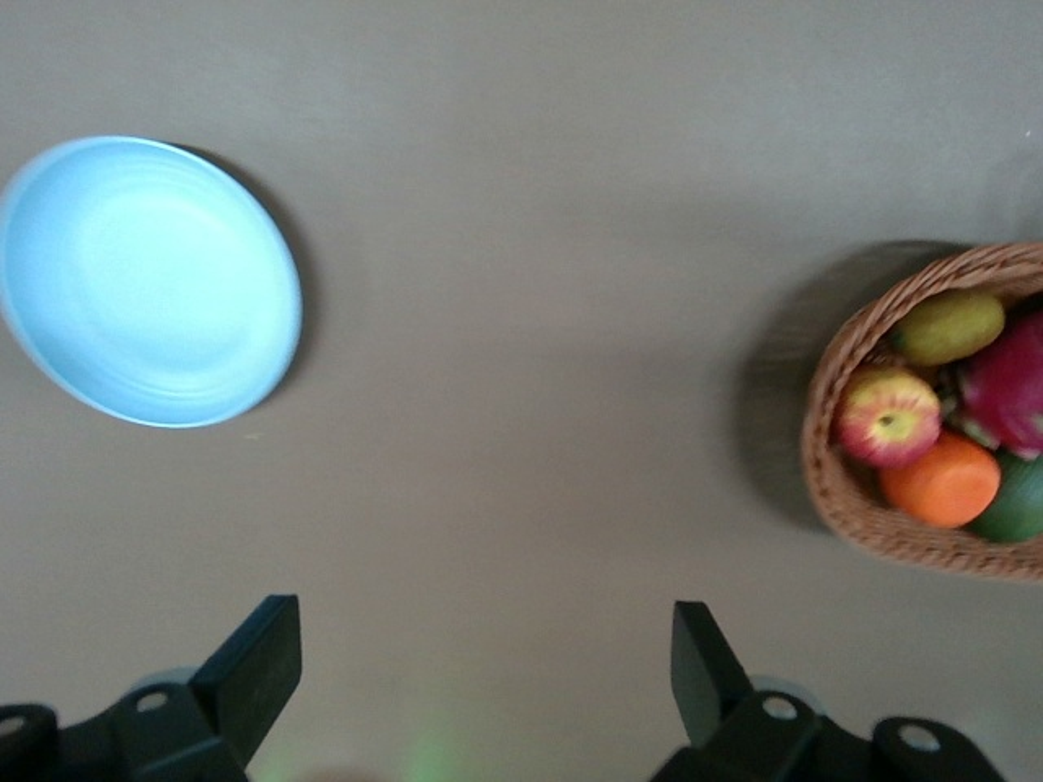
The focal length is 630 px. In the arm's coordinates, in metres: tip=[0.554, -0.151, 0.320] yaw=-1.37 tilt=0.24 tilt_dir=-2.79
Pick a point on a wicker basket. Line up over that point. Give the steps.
Wicker basket: pixel (1007, 269)
Spot straight below the gripper: (496, 343)
Offset right in the picture ≈ 0.329 m
Offset up in the picture ≈ 0.058 m
Picture right, in the arm's axes = (cos(yaw), sin(yaw)) = (cos(-1.37), sin(-1.37)) = (0.199, -0.980)
Picture up, in the arm's axes = (-sin(yaw), cos(yaw)) = (0.980, 0.199)
Move = offset right × picture right + offset up × picture up = 0.329 × (0.199, -0.980) + 0.058 × (0.980, 0.199) = (0.122, -0.311) m
Target = tip + move = (0.554, -0.151) + (0.122, -0.311) = (0.676, -0.462) m
Distance to move = √(0.122² + (-0.311)²) = 0.334 m
Lined up before moving (within 0.02 m)? 0.334 ≥ 0.02, so no
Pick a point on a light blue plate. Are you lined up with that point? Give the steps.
Light blue plate: pixel (150, 285)
Spot straight below the gripper: (496, 343)
Offset right in the picture ≈ -0.243 m
Offset up in the picture ≈ 0.049 m
Picture right, in the arm's axes = (cos(yaw), sin(yaw)) = (cos(-1.37), sin(-1.37)) = (0.199, -0.980)
Picture up, in the arm's axes = (-sin(yaw), cos(yaw)) = (0.980, 0.199)
Move = offset right × picture right + offset up × picture up = -0.243 × (0.199, -0.980) + 0.049 × (0.980, 0.199) = (0.000, 0.248) m
Target = tip + move = (0.554, -0.151) + (0.000, 0.248) = (0.554, 0.097) m
Distance to move = √(0.000² + 0.248²) = 0.248 m
Lined up (within 0.02 m)? 0.248 ≥ 0.02, so no
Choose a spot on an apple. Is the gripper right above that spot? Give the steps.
Apple: pixel (888, 411)
Spot straight below the gripper: (496, 343)
Offset right in the picture ≈ 0.265 m
Offset up in the picture ≈ -0.037 m
Picture right, in the arm's axes = (cos(yaw), sin(yaw)) = (cos(-1.37), sin(-1.37)) = (0.199, -0.980)
Picture up, in the arm's axes = (-sin(yaw), cos(yaw)) = (0.980, 0.199)
Move = offset right × picture right + offset up × picture up = 0.265 × (0.199, -0.980) + (-0.037) × (0.980, 0.199) = (0.016, -0.267) m
Target = tip + move = (0.554, -0.151) + (0.016, -0.267) = (0.570, -0.418) m
Distance to move = √(0.016² + (-0.267)²) = 0.267 m
Lined up (within 0.02 m)? 0.267 ≥ 0.02, so no
